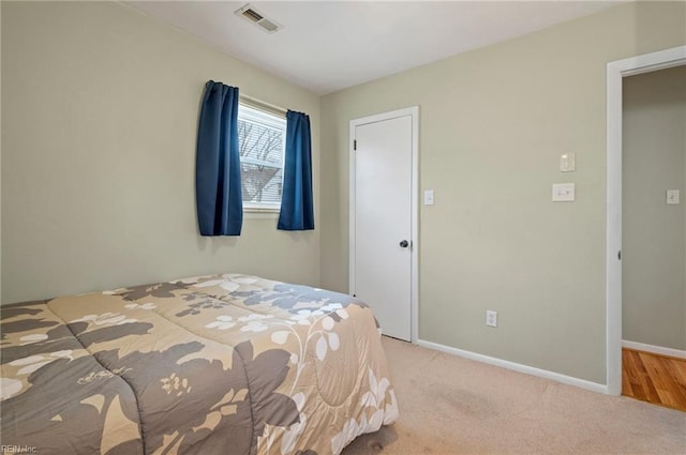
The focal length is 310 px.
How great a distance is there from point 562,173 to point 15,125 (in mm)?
3222

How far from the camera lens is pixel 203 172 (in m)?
2.33

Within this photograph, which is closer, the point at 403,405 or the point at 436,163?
the point at 403,405

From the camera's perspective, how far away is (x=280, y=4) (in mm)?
1951

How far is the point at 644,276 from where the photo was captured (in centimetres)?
269

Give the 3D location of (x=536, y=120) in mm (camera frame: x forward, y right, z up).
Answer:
(2223, 1381, 765)

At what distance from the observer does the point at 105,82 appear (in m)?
1.90

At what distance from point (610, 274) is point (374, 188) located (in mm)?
1883

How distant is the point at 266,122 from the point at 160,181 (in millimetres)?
1147

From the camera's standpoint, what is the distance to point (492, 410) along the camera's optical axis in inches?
71.1

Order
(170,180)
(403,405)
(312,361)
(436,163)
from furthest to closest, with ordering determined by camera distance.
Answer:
(436,163)
(170,180)
(403,405)
(312,361)

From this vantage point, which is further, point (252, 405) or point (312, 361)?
point (312, 361)

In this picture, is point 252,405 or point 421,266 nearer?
point 252,405

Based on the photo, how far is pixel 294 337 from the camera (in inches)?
48.0

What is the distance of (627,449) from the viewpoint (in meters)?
1.50

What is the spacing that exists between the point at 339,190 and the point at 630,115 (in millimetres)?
2691

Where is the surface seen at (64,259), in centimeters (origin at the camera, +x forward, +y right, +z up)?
(176, -157, -18)

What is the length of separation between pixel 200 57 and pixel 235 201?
1.12 metres

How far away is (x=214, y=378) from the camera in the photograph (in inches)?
37.6

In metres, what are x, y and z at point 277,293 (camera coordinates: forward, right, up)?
(1.78, -0.38, -0.38)

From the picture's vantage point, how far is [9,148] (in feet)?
5.17

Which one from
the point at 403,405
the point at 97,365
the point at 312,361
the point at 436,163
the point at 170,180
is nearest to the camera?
the point at 97,365

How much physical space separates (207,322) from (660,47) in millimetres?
2904
